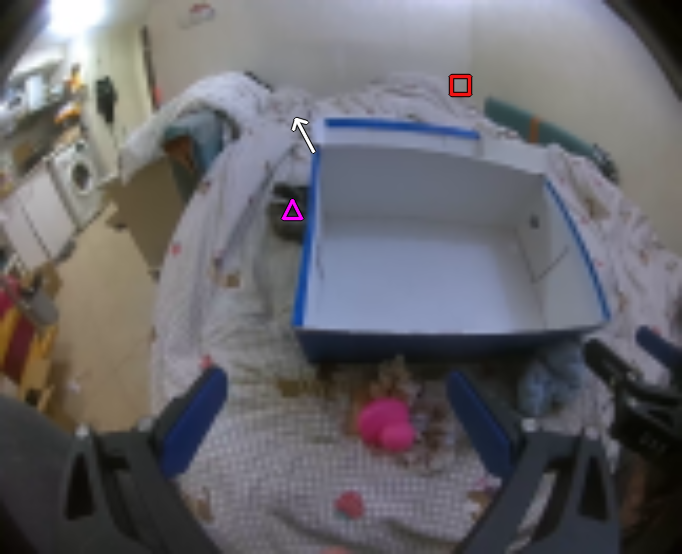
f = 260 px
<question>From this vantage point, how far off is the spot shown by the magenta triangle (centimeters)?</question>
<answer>Around 42.6 centimetres.</answer>
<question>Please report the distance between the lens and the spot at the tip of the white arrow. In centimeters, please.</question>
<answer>Around 89.4 centimetres.</answer>
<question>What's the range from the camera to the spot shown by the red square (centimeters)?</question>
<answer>Around 124.6 centimetres.</answer>
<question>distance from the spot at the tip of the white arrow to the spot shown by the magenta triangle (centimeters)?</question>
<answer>Around 72.9 centimetres.</answer>
